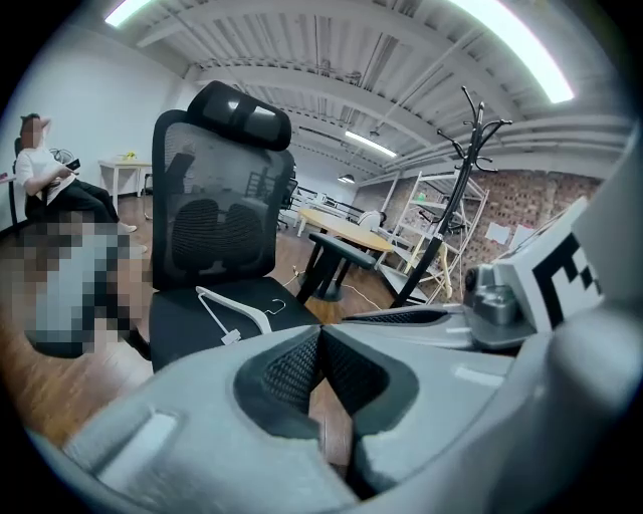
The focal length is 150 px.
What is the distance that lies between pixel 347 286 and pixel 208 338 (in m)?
1.728

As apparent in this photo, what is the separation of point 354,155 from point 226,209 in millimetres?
5154

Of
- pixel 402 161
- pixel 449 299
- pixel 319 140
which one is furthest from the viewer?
pixel 319 140

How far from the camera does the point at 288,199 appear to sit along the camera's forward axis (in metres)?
3.131

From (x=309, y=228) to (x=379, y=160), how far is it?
3.235 m

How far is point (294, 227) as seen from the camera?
11.711 feet

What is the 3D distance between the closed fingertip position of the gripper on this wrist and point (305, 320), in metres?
0.410

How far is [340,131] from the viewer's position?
11.215 ft

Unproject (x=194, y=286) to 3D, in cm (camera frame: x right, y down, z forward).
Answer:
(-42.8, 11.3, 42.1)

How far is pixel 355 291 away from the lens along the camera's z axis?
1847 millimetres

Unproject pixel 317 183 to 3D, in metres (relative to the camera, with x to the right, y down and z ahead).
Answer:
(-0.092, -2.452, 4.994)

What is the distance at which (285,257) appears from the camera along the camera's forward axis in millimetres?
2016

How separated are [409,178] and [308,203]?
2838 mm

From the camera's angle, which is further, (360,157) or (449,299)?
(360,157)

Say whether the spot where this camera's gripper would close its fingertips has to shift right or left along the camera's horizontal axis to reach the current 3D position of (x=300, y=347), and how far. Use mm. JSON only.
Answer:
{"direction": "left", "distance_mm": 20}

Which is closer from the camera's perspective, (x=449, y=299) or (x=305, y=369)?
(x=305, y=369)

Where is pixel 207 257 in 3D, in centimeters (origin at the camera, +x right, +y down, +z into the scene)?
(-37.1, 1.4, 43.0)

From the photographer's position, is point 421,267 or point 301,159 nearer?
point 421,267

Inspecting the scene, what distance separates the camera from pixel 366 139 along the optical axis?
259.3cm

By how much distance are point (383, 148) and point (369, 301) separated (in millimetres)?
3007

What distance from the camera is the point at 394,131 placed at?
2.569m

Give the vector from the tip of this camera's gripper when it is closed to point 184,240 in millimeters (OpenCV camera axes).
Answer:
(-412, -92, 250)

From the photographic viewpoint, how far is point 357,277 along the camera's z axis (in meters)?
2.247

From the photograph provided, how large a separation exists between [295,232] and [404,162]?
3289 mm

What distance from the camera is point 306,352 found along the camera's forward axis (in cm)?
8.7

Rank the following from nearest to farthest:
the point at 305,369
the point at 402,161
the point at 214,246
the point at 305,369
the point at 214,246
the point at 402,161

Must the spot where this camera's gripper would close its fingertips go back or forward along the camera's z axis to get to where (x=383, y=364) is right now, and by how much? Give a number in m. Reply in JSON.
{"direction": "back", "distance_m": 0.053}
